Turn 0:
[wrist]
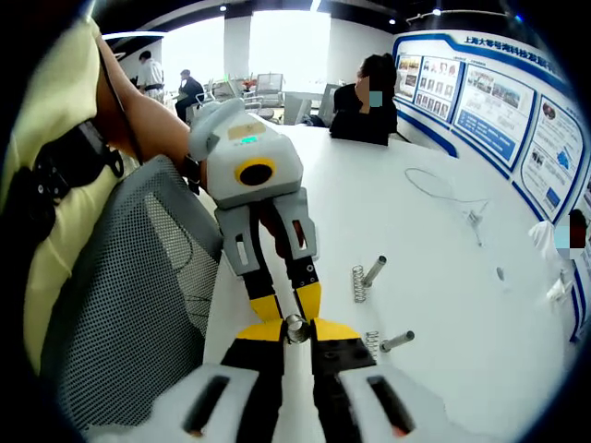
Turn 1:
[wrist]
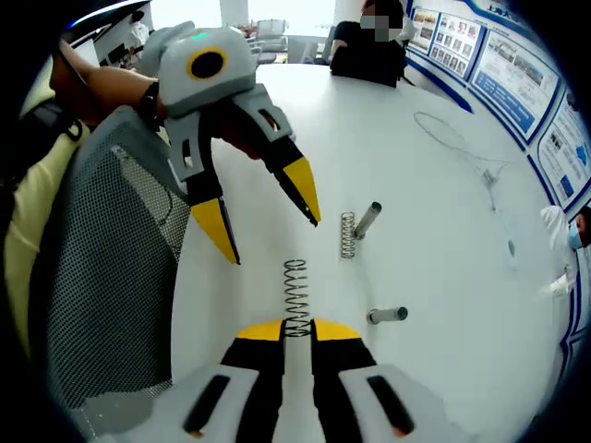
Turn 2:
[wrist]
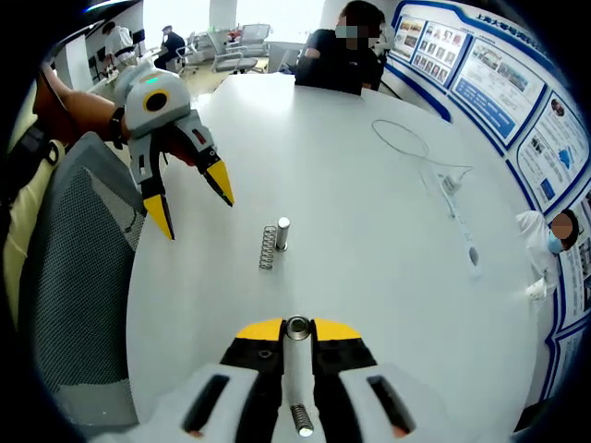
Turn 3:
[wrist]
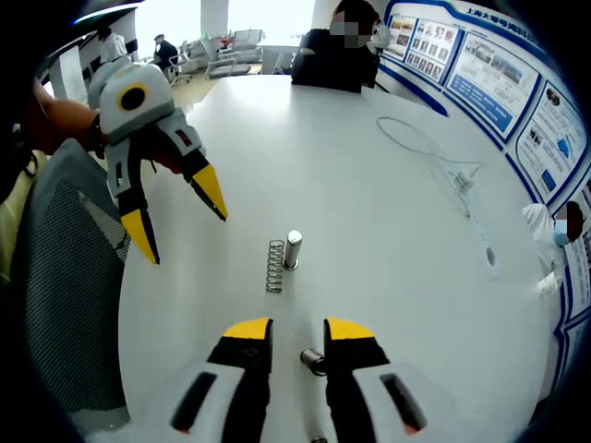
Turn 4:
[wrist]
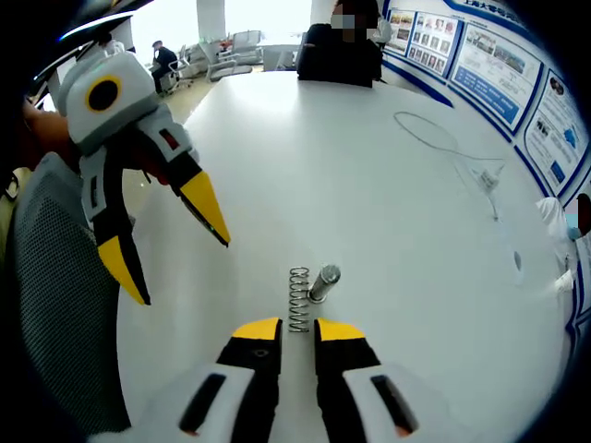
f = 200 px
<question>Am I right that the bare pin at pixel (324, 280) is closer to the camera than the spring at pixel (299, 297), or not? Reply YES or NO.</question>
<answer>YES</answer>
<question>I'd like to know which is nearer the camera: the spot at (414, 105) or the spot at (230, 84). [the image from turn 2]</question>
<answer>the spot at (230, 84)</answer>
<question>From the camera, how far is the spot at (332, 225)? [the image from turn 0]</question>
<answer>about 33.0cm</answer>
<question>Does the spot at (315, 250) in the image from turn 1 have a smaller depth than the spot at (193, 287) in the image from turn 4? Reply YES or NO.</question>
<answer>NO</answer>
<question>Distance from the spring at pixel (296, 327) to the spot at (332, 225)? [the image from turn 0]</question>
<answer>about 23.4cm</answer>
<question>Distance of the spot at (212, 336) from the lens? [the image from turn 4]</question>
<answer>about 12.7cm</answer>
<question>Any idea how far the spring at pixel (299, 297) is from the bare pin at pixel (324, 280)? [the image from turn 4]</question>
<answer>about 5.9cm</answer>
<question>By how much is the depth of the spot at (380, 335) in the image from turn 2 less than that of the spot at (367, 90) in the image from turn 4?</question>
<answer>23.0cm</answer>
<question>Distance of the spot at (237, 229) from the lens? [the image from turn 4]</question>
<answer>about 17.9cm</answer>
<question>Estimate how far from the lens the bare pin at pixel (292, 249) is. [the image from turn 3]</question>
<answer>about 15.3cm</answer>
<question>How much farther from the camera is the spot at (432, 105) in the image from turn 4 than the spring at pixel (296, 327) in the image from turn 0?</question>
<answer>36.8cm</answer>
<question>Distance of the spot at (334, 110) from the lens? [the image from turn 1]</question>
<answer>about 34.7cm</answer>
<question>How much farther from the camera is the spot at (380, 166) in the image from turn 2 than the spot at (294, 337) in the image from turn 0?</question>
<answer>23.3cm</answer>
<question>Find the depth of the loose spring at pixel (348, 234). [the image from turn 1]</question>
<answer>about 21.8cm</answer>
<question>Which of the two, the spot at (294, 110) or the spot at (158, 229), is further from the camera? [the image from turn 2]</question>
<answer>the spot at (294, 110)</answer>
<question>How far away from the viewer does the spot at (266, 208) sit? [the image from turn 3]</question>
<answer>about 22.9cm</answer>
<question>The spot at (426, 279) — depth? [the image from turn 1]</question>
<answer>about 19.6cm</answer>
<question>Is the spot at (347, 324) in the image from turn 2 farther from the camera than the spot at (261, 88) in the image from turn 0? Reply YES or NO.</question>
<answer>NO</answer>
